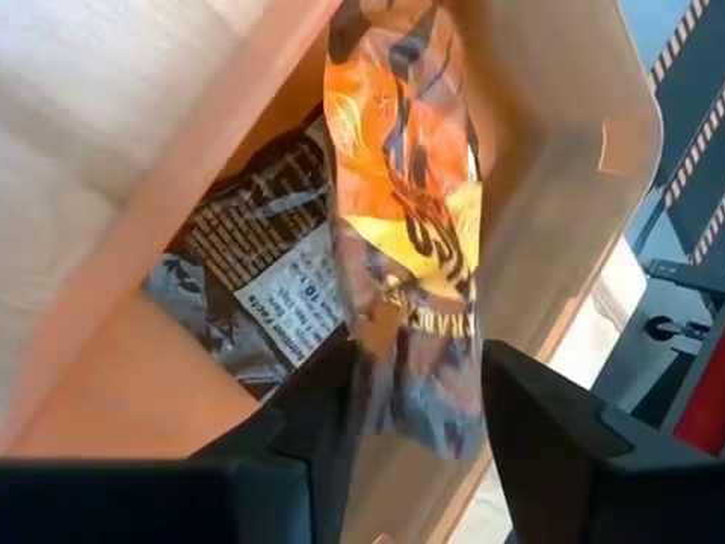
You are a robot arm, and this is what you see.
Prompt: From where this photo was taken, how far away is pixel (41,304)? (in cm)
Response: Looking through the camera, pixel (41,304) is about 13.4 centimetres away.

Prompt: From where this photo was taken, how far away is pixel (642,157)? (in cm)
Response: Looking through the camera, pixel (642,157) is about 17.4 centimetres away.

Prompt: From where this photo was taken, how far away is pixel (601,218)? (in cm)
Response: Looking through the camera, pixel (601,218) is about 17.7 centimetres away.

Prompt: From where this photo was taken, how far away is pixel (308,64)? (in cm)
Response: Looking through the camera, pixel (308,64) is about 15.1 centimetres away.

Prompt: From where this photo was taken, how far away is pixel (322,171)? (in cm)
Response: Looking through the camera, pixel (322,171) is about 15.5 centimetres away.

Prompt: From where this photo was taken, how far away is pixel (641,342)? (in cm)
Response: Looking through the camera, pixel (641,342) is about 219.4 centimetres away.

